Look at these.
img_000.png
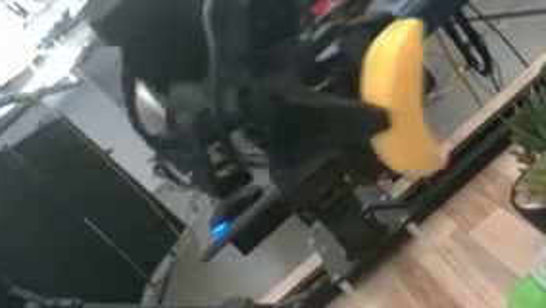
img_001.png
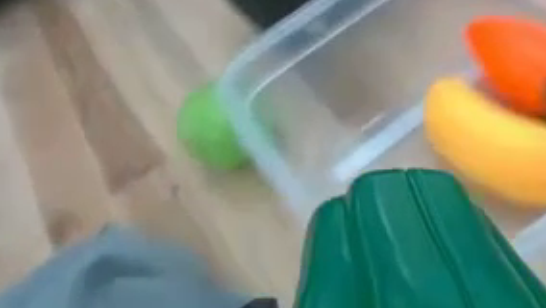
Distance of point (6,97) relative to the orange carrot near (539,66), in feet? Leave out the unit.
1.2

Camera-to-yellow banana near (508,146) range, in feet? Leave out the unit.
0.8

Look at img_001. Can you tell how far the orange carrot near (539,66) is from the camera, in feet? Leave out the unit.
0.9

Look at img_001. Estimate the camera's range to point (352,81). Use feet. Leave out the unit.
1.2

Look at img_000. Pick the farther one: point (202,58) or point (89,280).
point (89,280)

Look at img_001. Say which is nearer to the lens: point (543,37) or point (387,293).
point (387,293)

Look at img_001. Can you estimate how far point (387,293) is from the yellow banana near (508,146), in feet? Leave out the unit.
0.6

